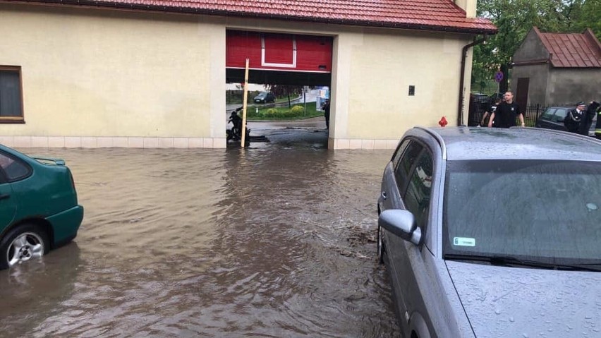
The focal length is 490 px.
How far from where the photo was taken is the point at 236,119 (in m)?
17.4

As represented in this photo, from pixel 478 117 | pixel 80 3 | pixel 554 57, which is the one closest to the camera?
pixel 80 3

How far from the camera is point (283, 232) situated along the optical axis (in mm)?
6785

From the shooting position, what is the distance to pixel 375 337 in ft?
13.1

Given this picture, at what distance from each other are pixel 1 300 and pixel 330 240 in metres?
3.72

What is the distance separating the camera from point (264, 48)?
15688 mm

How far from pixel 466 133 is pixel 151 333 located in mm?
3215

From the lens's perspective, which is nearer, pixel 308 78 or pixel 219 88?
pixel 219 88

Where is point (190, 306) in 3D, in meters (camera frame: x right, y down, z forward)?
(-1.01, 1.26, 4.46)

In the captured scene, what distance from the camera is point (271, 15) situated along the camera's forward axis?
14.6 meters

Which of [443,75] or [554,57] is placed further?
[554,57]

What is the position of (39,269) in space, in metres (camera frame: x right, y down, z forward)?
(-2.76, 1.07, 5.14)

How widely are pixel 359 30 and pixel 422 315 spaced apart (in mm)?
14084

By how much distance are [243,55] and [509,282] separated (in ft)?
45.5

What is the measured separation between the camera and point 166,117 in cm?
1470

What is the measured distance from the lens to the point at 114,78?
14.3 meters

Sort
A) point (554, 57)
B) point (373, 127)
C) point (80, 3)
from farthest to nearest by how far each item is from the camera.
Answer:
point (554, 57)
point (373, 127)
point (80, 3)

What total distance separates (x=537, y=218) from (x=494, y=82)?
78.4 metres

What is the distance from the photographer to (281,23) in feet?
49.8

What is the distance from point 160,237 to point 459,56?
13.2m

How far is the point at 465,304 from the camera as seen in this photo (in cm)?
245

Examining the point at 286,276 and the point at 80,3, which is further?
the point at 80,3

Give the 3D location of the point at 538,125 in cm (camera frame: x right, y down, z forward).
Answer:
(922, -167, 1888)
